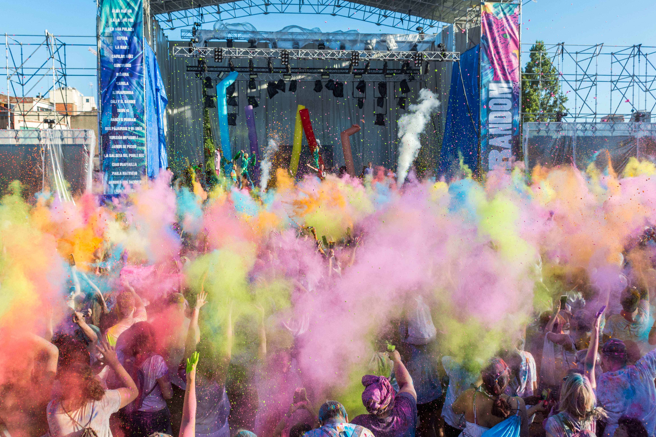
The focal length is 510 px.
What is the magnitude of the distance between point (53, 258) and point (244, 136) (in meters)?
13.4

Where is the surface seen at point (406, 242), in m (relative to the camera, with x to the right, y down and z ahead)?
(0.87, 0.26, 5.61)

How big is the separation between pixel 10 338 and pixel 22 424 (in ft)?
2.06

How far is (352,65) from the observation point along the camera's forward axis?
14759 millimetres

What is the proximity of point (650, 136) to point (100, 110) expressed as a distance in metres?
15.1

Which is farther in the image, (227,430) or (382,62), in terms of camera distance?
(382,62)

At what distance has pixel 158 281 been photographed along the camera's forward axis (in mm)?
4469

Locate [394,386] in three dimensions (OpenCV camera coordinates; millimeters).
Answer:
(455, 1143, 3461)

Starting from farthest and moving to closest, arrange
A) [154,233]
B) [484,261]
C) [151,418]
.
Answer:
1. [154,233]
2. [484,261]
3. [151,418]

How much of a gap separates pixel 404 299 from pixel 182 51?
439 inches

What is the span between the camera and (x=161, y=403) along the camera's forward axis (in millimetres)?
3243

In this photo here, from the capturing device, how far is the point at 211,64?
16315 mm

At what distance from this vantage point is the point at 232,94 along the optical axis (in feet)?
56.3

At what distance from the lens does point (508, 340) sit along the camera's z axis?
3.83 m

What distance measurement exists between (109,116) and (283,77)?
6.38 meters

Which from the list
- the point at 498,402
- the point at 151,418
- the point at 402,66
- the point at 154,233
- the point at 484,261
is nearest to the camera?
the point at 498,402

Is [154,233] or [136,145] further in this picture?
[136,145]

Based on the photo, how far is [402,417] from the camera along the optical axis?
2.69m

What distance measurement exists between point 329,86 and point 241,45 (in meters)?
3.26

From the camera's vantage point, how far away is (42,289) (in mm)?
4104

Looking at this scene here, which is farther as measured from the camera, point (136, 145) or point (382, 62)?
point (382, 62)

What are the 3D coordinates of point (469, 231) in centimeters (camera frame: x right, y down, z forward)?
(163, 15, 587)

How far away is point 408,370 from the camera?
3.89 m
